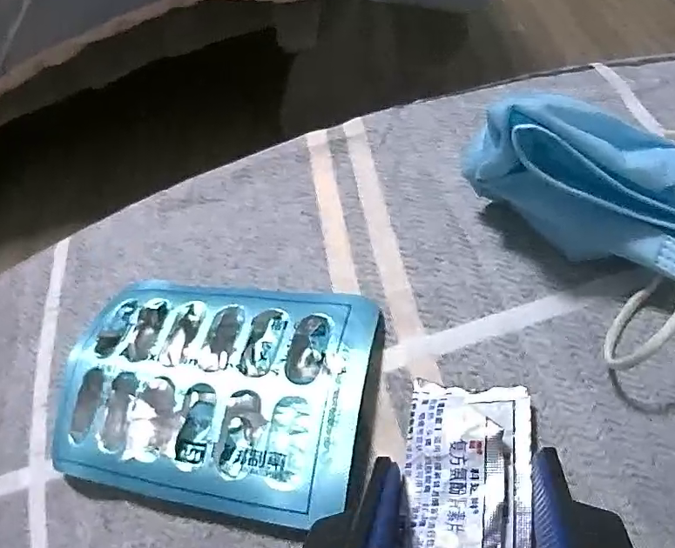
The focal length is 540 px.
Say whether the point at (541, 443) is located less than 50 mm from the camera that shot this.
No.
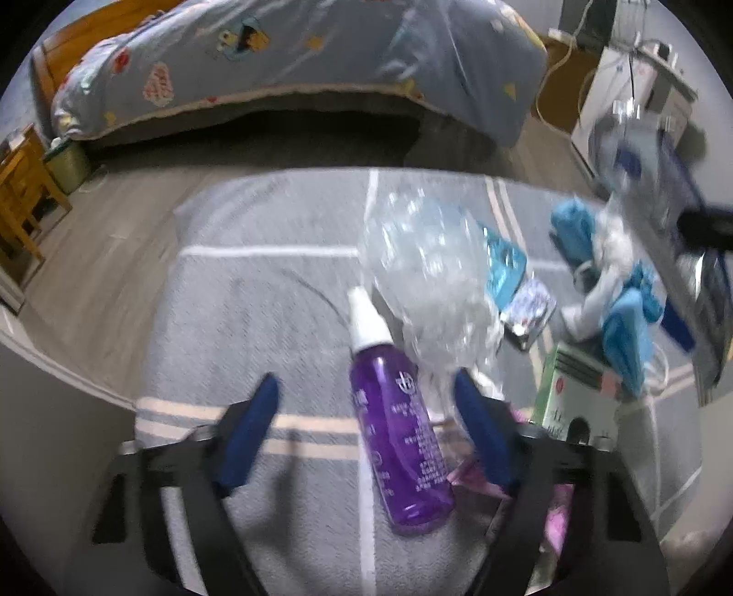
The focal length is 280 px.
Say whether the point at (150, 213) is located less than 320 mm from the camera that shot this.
No.
